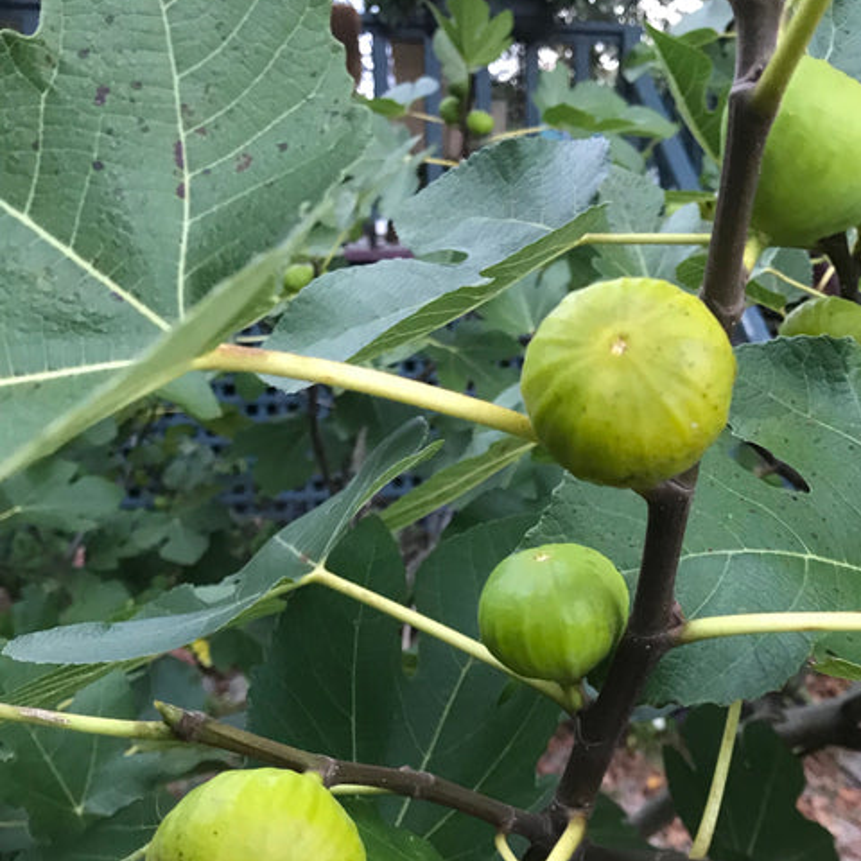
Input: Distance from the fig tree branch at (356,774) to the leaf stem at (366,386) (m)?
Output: 0.089 metres
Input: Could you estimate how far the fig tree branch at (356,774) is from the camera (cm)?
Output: 29.8 centimetres
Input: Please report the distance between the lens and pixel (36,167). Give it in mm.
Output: 260 millimetres
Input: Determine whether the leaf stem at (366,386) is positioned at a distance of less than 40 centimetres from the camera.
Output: Yes
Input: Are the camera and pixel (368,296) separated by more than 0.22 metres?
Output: Yes
